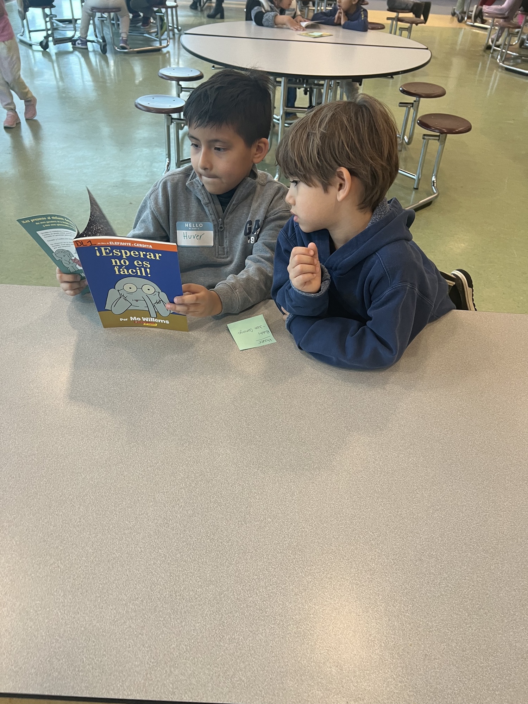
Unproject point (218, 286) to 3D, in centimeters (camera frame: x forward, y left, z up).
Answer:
(107, 10, 14)

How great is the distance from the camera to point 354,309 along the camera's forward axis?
1084mm

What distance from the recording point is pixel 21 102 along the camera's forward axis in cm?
450

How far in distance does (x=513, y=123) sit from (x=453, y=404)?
4745mm

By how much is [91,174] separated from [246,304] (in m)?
2.83

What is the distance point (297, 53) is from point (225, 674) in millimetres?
3489

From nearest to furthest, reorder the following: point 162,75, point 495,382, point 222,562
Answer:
point 222,562, point 495,382, point 162,75

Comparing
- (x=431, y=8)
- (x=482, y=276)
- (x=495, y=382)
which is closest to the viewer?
(x=495, y=382)

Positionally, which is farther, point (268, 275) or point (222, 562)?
point (268, 275)

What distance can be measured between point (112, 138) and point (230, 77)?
3.16m

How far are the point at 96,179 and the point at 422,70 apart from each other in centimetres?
467

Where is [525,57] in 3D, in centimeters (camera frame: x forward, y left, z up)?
(692, -369, 416)

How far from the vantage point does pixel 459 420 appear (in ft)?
2.93

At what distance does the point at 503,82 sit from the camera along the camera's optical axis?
5.80m

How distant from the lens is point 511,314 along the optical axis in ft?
3.74

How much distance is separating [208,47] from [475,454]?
324 centimetres

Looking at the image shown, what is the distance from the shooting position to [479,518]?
0.74 m

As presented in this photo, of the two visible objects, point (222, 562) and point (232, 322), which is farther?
point (232, 322)

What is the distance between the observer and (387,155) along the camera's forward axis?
0.95m

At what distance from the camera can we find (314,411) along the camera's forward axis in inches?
35.0

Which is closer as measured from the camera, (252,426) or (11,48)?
(252,426)

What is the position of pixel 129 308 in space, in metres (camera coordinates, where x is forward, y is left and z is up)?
(1.02, 0.28, 0.09)

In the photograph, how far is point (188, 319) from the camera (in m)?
1.09
